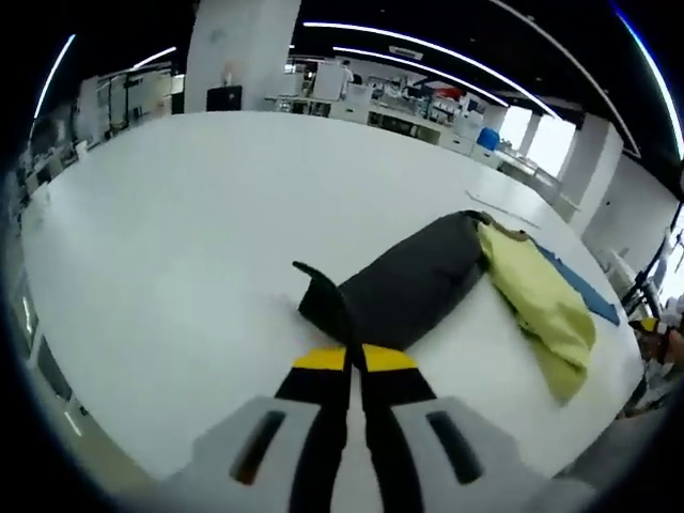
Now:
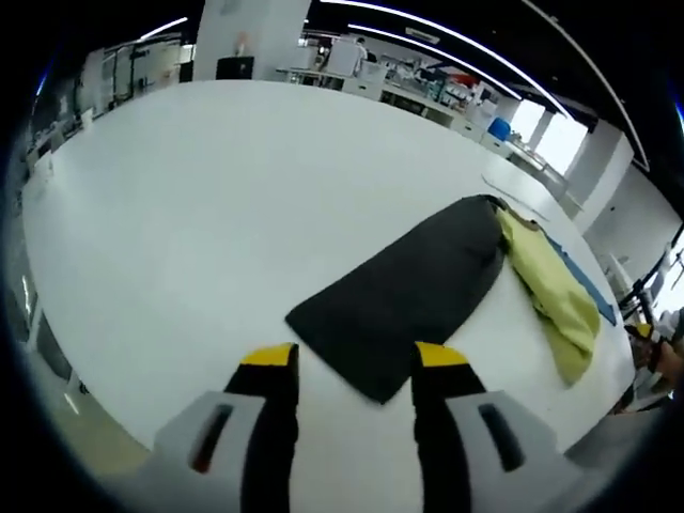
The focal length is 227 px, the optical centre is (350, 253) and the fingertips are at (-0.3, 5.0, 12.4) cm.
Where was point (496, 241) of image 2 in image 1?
[475, 258]
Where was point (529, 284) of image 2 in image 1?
[513, 302]
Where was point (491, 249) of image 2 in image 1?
[467, 269]
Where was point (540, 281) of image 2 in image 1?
[524, 298]
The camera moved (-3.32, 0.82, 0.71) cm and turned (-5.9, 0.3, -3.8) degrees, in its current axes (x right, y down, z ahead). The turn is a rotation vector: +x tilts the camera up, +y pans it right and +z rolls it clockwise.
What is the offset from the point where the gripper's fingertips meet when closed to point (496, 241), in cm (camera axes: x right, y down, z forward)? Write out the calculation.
In image 1: (475, 258)
Lens distortion: too large to triangulate
Depth: about 26.5 cm
Right of the camera: about 20.0 cm
Down from the camera: about -1.7 cm
From the fingertips = (right, down, depth) - fingertips = (20.0, -1.7, 26.5) - (-0.3, 5.0, 12.4) = (20.3, -6.7, 14.1) cm
Would closing now pinch that exact spot? no
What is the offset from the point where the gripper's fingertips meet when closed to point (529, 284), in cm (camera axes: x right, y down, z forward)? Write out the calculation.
In image 1: (513, 302)
Lens distortion: too large to triangulate
Depth: about 23.0 cm
Right of the camera: about 23.7 cm
Down from the camera: about 4.1 cm
From the fingertips = (right, down, depth) - fingertips = (23.7, 4.1, 23.0) - (-0.3, 5.0, 12.4) = (24.0, -0.9, 10.6) cm
Would closing now pinch that exact spot? no
